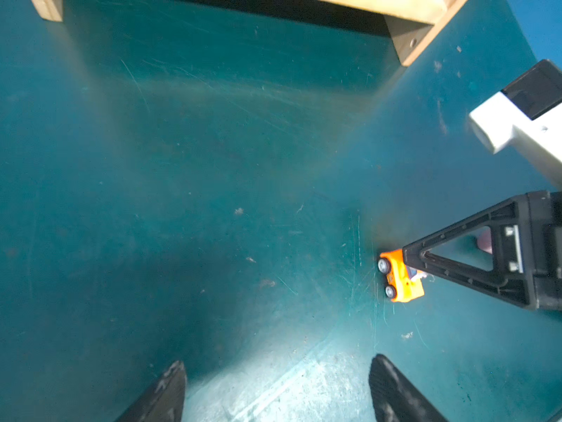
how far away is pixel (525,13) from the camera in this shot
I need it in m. Roughly 0.529 metres.
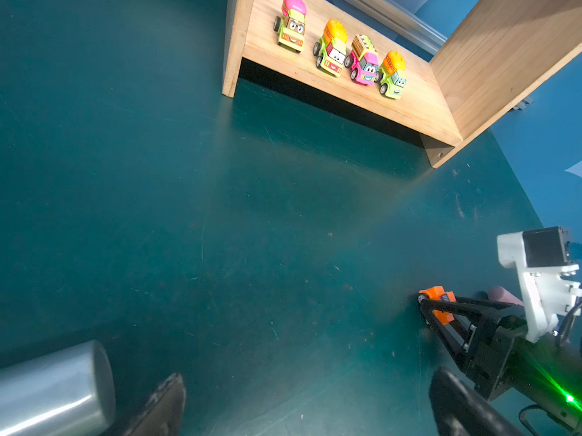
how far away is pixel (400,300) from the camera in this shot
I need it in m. Roughly 0.278 metres.
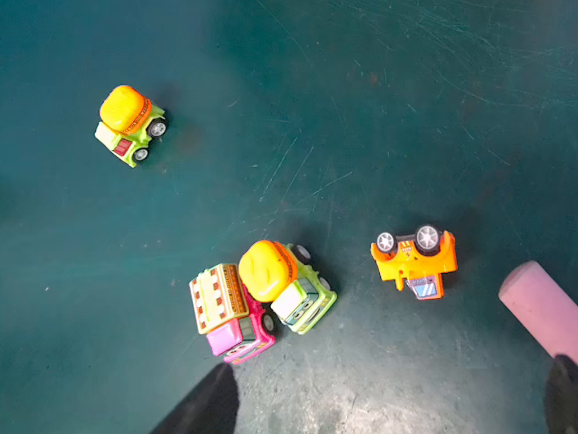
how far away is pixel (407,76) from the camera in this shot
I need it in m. Roughly 0.229 metres.
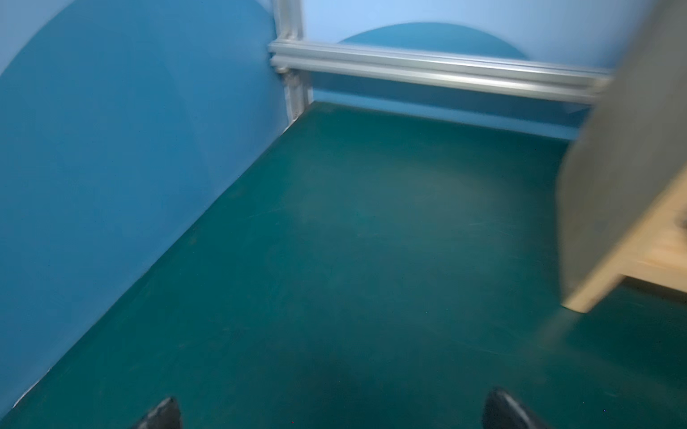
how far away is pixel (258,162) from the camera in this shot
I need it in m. Roughly 0.403 metres.
